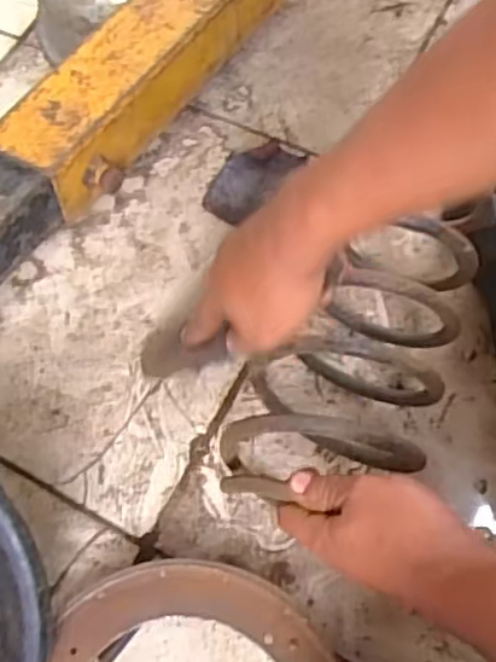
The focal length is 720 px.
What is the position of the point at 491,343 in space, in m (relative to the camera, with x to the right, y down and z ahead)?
(0.205, 0.010, 0.647)

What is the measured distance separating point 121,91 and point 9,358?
0.248 m

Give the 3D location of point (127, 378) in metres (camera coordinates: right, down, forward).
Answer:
(-0.104, 0.040, 0.614)

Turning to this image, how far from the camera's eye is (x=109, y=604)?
0.514 metres

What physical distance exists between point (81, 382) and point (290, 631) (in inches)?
9.98

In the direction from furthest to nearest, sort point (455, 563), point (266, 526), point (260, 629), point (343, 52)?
point (343, 52), point (266, 526), point (260, 629), point (455, 563)

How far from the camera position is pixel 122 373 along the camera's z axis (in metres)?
0.615

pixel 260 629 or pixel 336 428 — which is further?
pixel 260 629

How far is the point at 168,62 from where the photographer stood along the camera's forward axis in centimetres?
55.2

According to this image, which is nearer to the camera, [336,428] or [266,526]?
[336,428]

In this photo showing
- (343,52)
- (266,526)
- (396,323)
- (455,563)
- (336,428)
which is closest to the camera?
(455,563)

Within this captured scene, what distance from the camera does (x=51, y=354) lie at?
621mm

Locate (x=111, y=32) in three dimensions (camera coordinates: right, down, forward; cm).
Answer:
(-10.9, -23.8, 55.9)

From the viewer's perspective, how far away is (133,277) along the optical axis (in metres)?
0.654

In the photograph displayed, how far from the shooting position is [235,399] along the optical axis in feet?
2.014

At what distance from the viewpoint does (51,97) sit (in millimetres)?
531

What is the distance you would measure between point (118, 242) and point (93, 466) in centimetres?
21.3

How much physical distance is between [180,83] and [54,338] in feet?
0.798

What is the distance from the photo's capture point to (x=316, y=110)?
750 mm

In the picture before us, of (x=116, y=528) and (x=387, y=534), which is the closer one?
(x=387, y=534)

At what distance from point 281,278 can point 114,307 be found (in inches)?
11.03

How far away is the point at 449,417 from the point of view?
612mm

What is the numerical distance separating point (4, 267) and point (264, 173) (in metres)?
0.291
